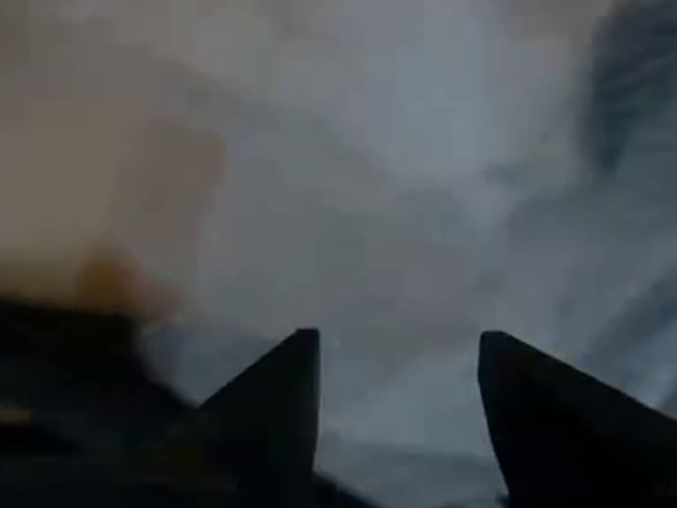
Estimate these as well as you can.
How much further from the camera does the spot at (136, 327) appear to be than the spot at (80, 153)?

Roughly 3.0 centimeters.

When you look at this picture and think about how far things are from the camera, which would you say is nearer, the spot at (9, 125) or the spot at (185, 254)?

The spot at (9, 125).

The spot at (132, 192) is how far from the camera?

Roughly 21.5 centimeters.

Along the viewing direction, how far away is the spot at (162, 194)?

Roughly 22.3 centimeters.

